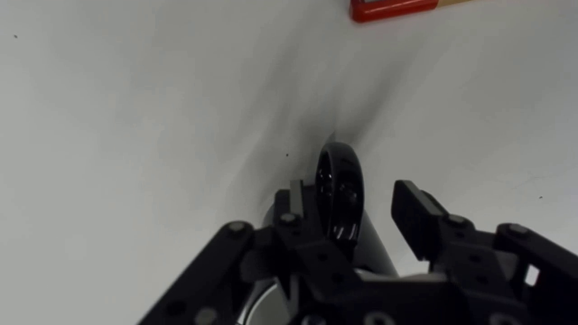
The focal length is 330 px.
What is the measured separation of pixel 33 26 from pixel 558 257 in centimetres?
29.1

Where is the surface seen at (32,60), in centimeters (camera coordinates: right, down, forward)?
(-16.6, -6.7, 21.4)

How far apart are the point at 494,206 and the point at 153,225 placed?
0.24 m

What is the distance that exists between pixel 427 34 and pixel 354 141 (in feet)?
0.26

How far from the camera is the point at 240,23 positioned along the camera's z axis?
20.4 centimetres

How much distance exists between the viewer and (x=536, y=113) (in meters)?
0.21

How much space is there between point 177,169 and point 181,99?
0.158 feet

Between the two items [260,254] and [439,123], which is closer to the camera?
[260,254]

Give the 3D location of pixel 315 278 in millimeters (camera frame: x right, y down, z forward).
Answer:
(7, 31, 90)

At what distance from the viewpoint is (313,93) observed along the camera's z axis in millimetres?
214

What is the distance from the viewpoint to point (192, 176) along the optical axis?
23.2 cm

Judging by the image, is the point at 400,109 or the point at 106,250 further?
the point at 106,250

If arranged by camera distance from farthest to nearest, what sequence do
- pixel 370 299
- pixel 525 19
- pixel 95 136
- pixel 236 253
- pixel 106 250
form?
1. pixel 106 250
2. pixel 95 136
3. pixel 525 19
4. pixel 236 253
5. pixel 370 299

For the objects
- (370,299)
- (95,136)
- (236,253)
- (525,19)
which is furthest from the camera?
(95,136)

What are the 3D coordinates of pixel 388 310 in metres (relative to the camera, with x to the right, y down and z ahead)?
(0.023, 0.034, 0.077)

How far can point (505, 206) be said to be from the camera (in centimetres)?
23.2

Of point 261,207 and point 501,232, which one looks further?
point 261,207

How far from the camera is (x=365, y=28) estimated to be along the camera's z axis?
0.20 metres

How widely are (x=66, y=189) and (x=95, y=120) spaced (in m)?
0.06

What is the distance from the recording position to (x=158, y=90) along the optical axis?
8.53 inches

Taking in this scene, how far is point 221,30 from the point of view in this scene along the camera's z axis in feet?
0.67

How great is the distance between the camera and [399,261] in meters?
0.25

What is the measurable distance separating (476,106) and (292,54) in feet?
0.40
